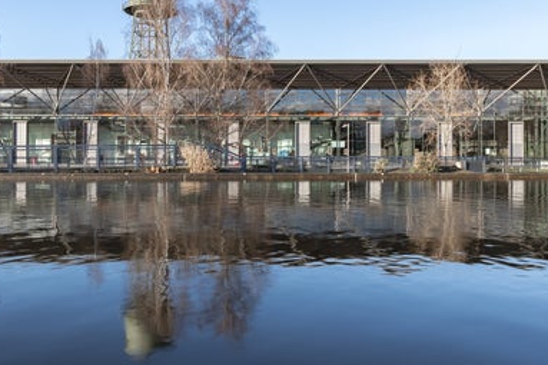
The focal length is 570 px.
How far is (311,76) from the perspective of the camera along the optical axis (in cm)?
3825

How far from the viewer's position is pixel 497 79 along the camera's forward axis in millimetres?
39966

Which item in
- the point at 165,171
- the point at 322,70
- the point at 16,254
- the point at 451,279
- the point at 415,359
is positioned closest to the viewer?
the point at 415,359

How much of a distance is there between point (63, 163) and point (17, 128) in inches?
232

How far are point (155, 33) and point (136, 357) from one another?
26.5 metres

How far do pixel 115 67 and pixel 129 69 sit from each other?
23.0ft

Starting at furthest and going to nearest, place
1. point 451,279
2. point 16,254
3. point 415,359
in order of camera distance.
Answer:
1. point 16,254
2. point 451,279
3. point 415,359

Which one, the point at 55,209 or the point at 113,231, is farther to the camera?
the point at 55,209

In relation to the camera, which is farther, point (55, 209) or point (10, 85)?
point (10, 85)

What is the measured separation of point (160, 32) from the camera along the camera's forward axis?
91.2 ft

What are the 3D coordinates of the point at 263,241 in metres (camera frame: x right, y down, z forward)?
(-0.15, 0.83, 8.15)

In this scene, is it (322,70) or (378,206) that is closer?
(378,206)

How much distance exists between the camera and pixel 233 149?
34.5m

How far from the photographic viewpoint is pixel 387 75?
38487mm

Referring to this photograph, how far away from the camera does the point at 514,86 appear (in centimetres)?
4064

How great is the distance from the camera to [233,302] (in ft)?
15.6

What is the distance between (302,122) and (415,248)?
32.0 meters

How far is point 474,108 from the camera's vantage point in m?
38.3

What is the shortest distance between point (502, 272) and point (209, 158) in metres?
21.8

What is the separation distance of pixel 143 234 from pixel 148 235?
17 centimetres

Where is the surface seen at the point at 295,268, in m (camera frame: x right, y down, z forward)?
(0.23, 0.93, 6.21)

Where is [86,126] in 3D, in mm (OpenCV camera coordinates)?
(-12761, -3809, 38766)

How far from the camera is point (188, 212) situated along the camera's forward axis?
39.7 ft
